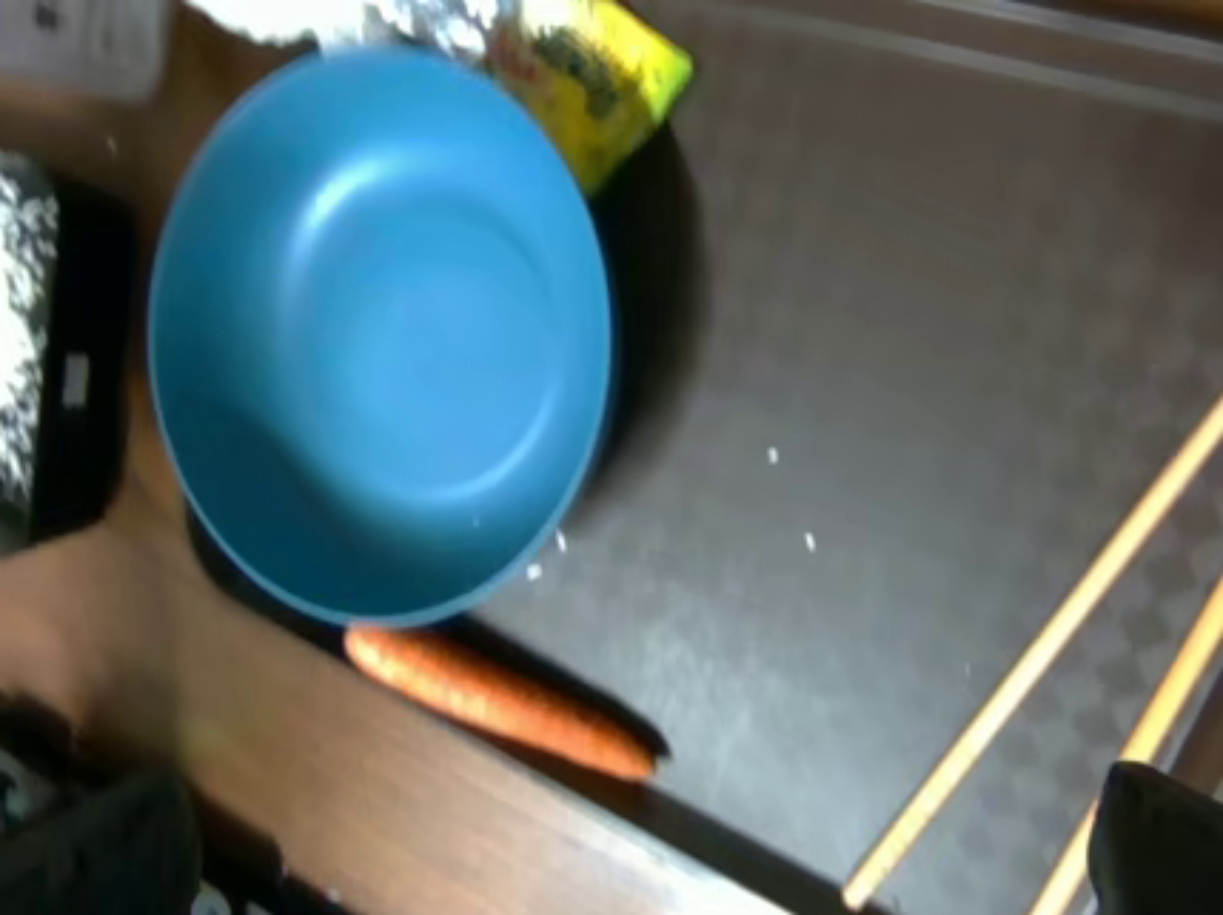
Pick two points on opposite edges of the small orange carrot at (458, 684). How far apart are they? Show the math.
Physical size ~ 13.2 cm
Edges: (346, 633), (650, 771)
Apparent size = sqrt((650 - 346)**2 + (771 - 633)**2) = 334 px
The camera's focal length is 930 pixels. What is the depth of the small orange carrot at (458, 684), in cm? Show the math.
Distance from the camera = focal length * physical size / apparent size = 930 * 13.2 / 334 = 36.8 cm
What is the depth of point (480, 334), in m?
0.36
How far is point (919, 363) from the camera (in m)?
0.30
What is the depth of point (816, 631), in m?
0.32
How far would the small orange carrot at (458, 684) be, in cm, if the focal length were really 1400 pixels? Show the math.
Distance from the camera = focal length * physical size / apparent size = 1400 * 13.2 / 334 = 55.3 cm
